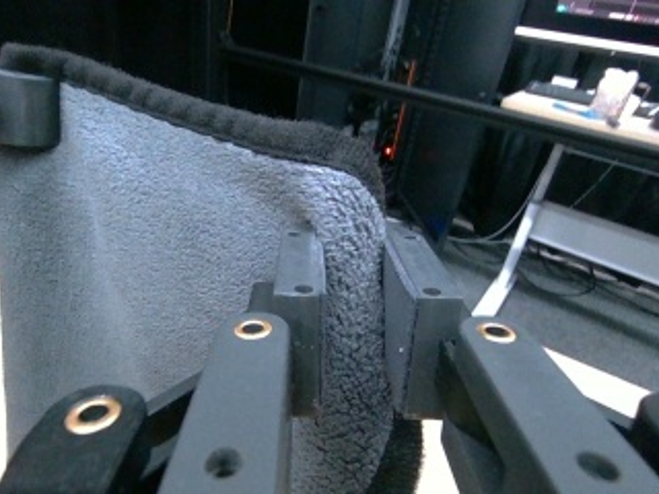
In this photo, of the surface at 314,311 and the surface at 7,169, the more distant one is the surface at 7,169.
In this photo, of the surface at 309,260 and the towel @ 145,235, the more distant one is the towel @ 145,235.
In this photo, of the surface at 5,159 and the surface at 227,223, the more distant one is the surface at 5,159.
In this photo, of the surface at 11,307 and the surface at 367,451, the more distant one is the surface at 11,307.
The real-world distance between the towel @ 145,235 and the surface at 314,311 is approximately nine centimetres.
